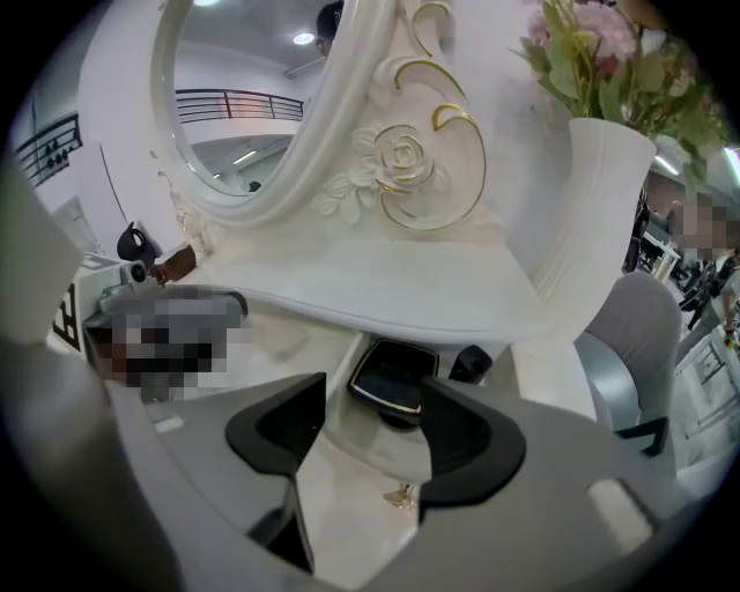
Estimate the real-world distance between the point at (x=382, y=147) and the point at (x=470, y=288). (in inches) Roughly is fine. ~6 in
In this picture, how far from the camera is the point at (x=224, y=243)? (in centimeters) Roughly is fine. 32 cm or so.
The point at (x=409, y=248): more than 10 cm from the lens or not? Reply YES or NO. YES
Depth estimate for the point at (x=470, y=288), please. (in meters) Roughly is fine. The camera is 0.14 m from the point at (x=470, y=288).
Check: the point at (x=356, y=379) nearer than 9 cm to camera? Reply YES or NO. NO
